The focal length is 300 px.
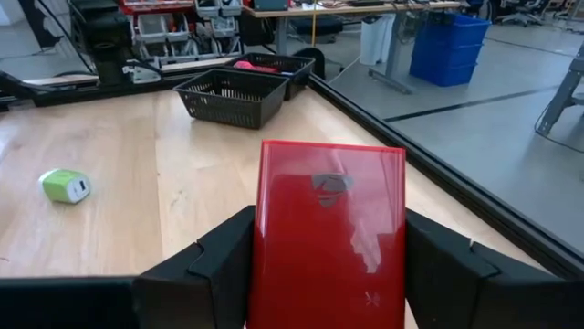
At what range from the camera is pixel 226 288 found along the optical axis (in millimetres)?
69

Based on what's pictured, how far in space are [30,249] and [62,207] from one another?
5.7 cm

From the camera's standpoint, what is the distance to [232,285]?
0.072 meters

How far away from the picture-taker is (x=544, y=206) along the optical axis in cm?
152.5

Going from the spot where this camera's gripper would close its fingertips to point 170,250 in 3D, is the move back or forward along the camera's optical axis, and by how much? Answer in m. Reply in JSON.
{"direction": "forward", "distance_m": 0.154}

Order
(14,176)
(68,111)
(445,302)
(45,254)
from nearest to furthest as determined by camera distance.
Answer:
1. (445,302)
2. (45,254)
3. (14,176)
4. (68,111)

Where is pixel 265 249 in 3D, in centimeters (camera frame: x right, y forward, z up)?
(-0.8, 8.1, -2.3)

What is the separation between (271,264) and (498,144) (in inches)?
96.41

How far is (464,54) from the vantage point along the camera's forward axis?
284.7 centimetres

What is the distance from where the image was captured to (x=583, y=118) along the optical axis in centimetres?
236.2

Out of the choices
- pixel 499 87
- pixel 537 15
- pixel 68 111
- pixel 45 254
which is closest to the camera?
pixel 45 254

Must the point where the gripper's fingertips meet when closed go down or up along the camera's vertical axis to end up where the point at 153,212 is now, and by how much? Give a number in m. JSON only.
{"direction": "down", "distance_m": 0.029}

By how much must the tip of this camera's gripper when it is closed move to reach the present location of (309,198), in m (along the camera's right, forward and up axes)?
(-0.006, -0.026, 0.009)

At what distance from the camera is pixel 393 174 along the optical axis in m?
0.086

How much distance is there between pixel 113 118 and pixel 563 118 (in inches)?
123.71

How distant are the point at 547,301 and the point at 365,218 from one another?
0.043 metres

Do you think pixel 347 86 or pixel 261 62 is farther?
pixel 347 86

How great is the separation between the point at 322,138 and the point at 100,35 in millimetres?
427

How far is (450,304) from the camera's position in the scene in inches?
2.69

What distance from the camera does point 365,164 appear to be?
86 millimetres

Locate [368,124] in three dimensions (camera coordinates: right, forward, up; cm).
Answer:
(11.4, 44.7, 6.3)

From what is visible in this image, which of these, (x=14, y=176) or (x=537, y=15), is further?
(x=537, y=15)

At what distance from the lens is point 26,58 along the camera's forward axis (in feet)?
10.542

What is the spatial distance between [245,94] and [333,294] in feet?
1.603

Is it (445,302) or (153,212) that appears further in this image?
(153,212)

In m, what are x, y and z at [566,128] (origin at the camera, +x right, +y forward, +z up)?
(2.088, 2.228, 0.292)

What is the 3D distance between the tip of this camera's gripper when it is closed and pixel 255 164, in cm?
27.5
